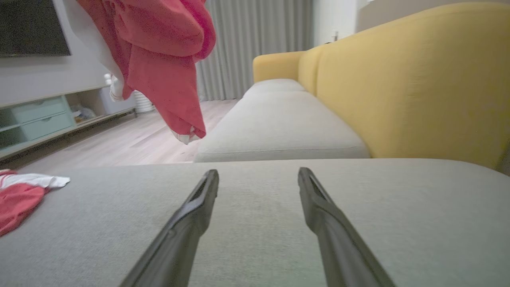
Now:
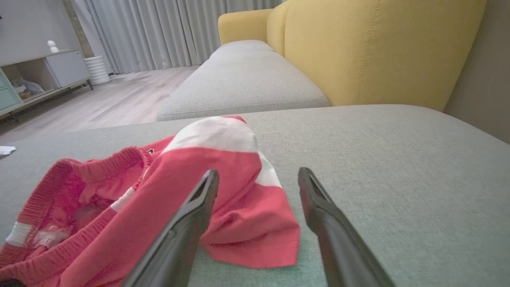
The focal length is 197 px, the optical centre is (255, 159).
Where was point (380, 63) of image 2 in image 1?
[425, 116]
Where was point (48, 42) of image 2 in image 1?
[105, 75]
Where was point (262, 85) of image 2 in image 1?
[298, 129]
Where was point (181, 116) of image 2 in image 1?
[219, 156]
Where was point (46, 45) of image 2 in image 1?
[102, 78]
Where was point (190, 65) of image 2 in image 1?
[224, 99]
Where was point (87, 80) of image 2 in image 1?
[133, 109]
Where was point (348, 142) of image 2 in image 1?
[402, 210]
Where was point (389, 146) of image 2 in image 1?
[449, 218]
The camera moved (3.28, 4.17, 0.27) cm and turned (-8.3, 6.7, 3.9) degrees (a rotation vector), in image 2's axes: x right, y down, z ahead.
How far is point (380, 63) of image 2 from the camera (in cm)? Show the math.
In image 1: (425, 116)
Lens distortion: small
With the camera's turn undone = (425, 116) rotated by (8.3, -6.7, -3.9) degrees = (391, 80)
Parallax in y = 80 - 63 = 17 px
Pixels from centre = 80 - 159 = -79 px
Depth = (focal length × move down - pixels from centre × move ahead) / parallax = (197 × 4.17 - (-79) × 0.27) / 17 = (821.49 - (-21.33)) / 17 = 842.82 / 17 = 49.6 cm
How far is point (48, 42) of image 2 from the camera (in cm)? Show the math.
In image 1: (105, 75)
Lens distortion: too large to triangulate
Depth ≈ 212.5 cm
